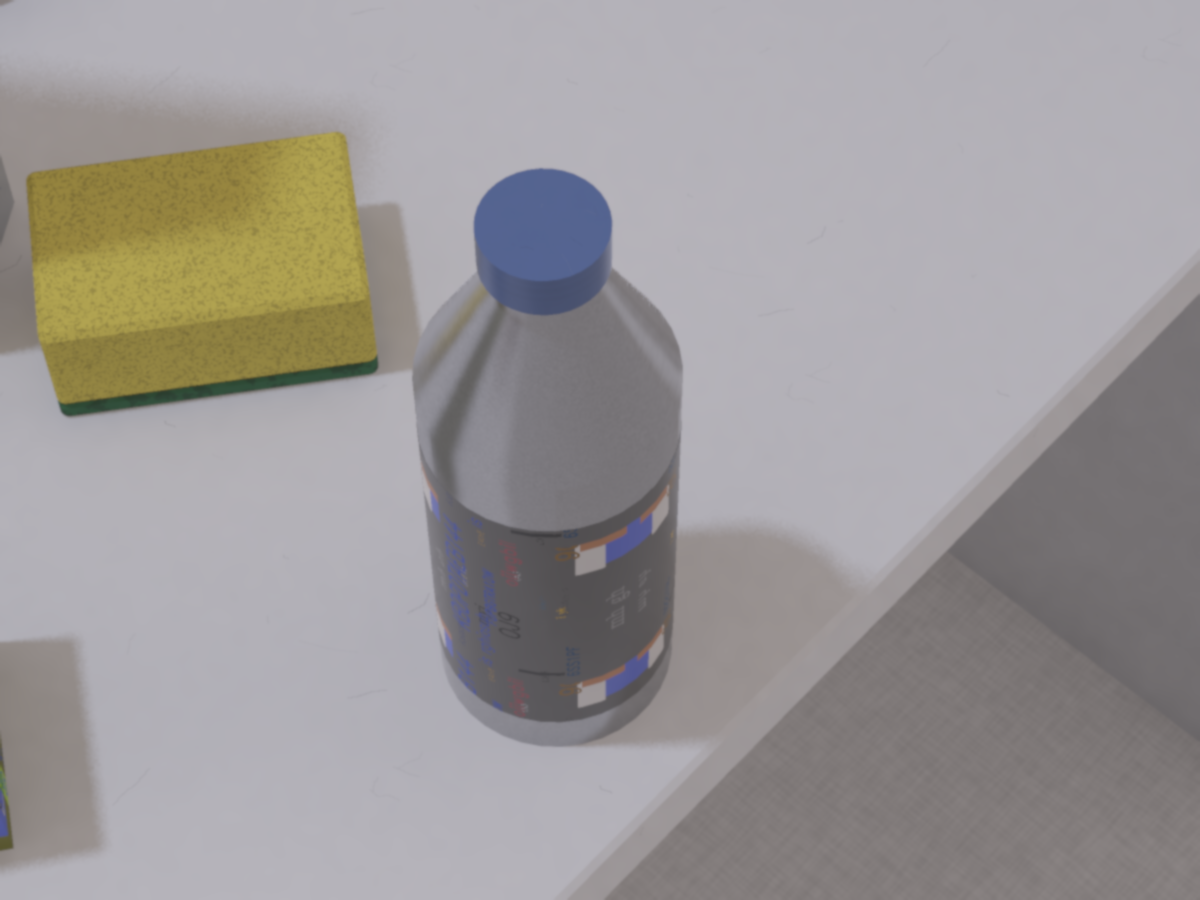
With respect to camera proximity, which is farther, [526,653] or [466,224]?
[466,224]

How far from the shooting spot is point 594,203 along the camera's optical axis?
2.044ft

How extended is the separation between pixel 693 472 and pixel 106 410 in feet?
0.55

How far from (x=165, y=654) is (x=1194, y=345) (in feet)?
2.26

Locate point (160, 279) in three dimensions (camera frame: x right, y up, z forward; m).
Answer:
(-0.122, 0.047, 0.799)

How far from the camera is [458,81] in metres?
0.89

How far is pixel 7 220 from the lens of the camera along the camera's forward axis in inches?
33.75

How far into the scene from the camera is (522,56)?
2.926 ft

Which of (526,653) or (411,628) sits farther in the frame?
(411,628)

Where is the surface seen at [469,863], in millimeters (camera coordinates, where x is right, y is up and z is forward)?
(-34, -108, 751)

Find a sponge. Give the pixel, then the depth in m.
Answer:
(200, 274), 0.800 m

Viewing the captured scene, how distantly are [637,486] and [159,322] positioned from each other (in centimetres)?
18.5

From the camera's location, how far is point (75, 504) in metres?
0.81

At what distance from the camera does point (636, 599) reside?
0.71 m

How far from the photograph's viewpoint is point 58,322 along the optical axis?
0.79 meters

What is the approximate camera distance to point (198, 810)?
75.9cm

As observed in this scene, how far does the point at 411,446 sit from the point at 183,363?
6.8 cm

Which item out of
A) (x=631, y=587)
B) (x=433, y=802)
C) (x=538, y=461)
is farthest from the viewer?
(x=433, y=802)
